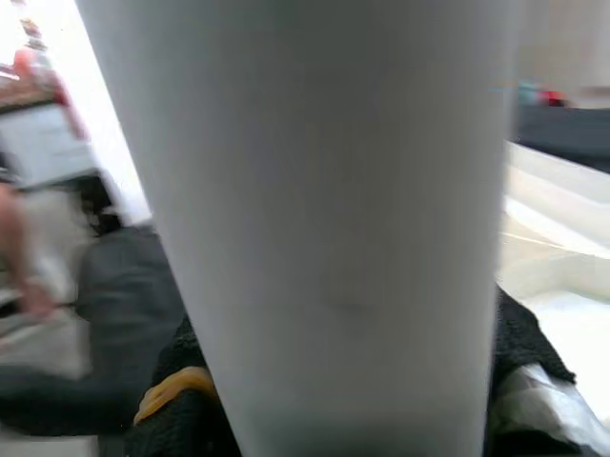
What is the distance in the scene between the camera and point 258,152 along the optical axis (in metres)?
0.045

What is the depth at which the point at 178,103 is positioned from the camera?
1.90 inches

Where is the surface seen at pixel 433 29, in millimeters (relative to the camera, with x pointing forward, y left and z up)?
(40, -14, 21)

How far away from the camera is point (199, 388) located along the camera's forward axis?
0.060m

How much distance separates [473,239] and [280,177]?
0.028 metres

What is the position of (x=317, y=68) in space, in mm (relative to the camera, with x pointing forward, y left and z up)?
(42, -2, 17)

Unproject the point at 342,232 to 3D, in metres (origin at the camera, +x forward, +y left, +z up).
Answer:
(0.049, -0.005, -0.001)

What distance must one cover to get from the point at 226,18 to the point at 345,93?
0.015 meters

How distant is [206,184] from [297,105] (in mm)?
17

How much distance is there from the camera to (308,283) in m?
0.052

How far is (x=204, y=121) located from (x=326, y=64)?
1.6 centimetres

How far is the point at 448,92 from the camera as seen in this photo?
0.142 ft

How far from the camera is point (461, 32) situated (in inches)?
1.64

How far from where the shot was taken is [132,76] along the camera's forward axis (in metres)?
0.050

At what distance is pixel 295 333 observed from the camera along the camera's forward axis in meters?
0.056

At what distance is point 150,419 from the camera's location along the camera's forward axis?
5.7 centimetres
